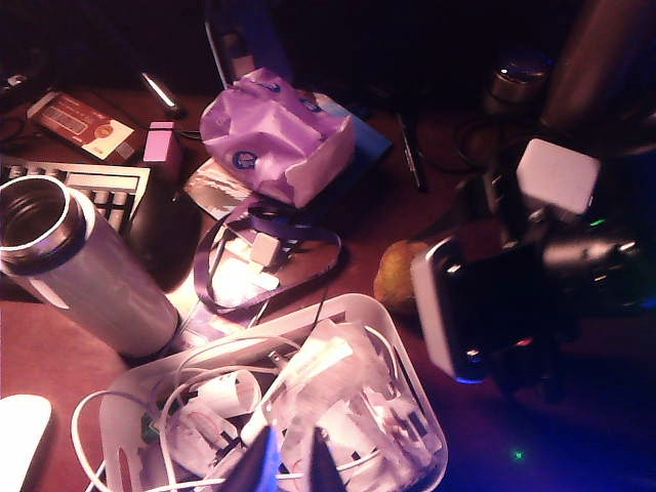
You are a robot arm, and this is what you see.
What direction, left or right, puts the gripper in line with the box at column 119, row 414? left
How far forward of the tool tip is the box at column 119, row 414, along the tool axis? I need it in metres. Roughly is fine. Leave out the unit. 0.18
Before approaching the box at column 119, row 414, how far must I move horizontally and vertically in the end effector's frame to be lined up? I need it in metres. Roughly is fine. 0.15 to the left, then 0.20 down
